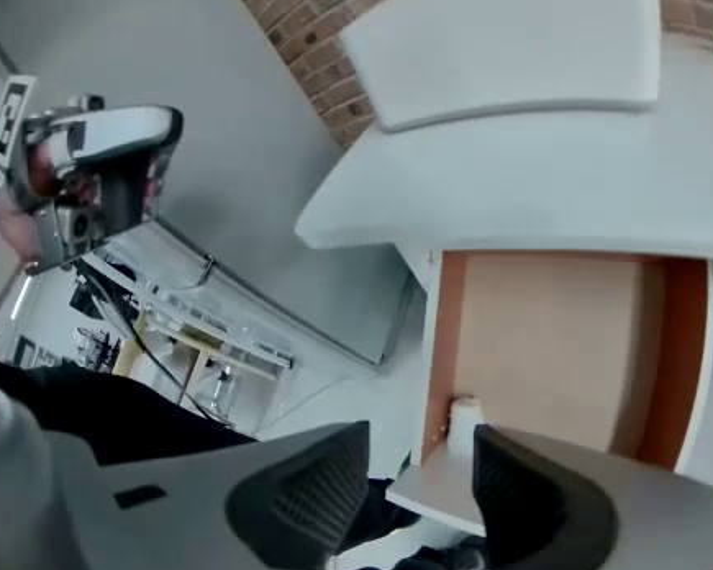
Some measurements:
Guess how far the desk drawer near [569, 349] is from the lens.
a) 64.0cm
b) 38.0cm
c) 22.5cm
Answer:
c
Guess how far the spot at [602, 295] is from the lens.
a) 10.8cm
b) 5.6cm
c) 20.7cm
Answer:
c
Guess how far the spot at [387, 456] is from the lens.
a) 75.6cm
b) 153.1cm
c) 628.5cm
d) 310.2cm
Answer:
a
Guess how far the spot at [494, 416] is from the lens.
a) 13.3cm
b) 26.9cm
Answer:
b
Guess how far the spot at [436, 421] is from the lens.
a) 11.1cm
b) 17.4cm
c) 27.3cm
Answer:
c
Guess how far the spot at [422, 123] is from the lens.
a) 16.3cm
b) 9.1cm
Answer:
a
